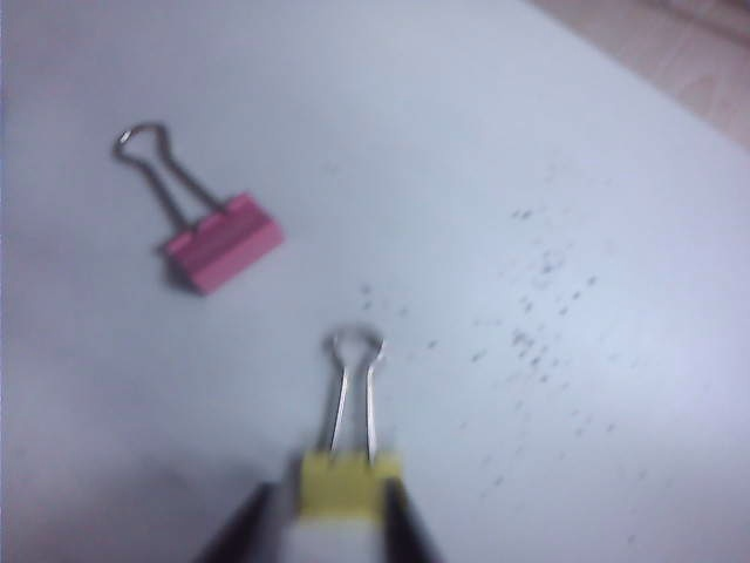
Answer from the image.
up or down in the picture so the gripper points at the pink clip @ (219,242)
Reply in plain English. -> Up, as the camera sees it.
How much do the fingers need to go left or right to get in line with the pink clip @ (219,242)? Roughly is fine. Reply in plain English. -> Close to 3 cm left.
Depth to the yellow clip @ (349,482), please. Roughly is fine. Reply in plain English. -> Depth: 13 cm.
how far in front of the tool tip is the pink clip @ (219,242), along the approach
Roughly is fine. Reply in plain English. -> About 6 cm.
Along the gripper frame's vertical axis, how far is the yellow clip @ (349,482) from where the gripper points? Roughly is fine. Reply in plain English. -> It's 3 cm down in the gripper's frame.
